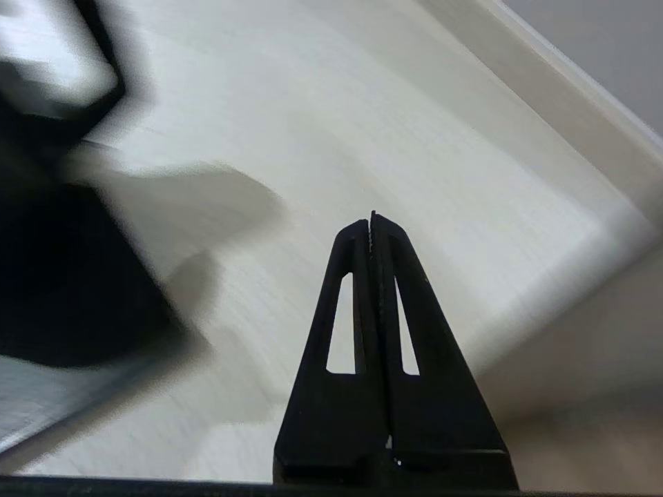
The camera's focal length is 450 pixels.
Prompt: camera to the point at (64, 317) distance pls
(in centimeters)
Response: 24.2 centimetres.

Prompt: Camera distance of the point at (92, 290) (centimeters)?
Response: 25.2 centimetres.

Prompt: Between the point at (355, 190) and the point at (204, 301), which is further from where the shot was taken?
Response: The point at (355, 190).

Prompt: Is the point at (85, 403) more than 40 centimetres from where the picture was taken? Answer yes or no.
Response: No.

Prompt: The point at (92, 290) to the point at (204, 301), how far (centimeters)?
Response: 6.2 centimetres.

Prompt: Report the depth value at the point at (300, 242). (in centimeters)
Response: 30.3 centimetres.

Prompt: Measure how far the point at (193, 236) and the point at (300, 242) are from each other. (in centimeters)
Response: 7.0 centimetres.

